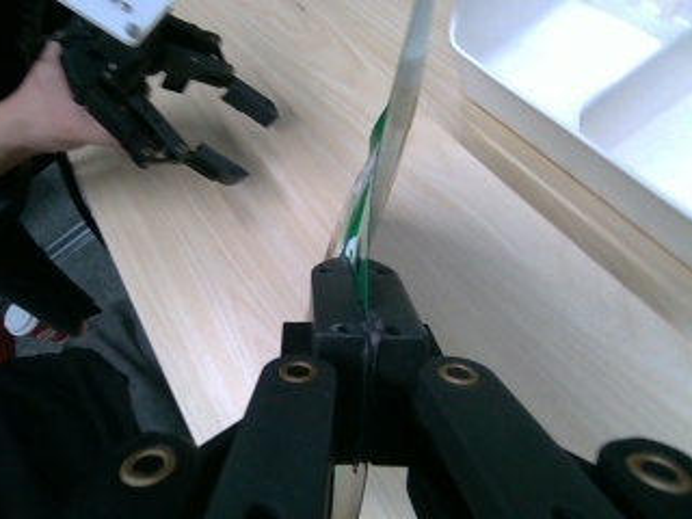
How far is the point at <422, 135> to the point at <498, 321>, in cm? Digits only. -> 14.2
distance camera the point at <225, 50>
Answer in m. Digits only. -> 0.435
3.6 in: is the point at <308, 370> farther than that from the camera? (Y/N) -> N
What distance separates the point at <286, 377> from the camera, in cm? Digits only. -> 7.0
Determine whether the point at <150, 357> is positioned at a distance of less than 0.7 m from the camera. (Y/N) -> Y
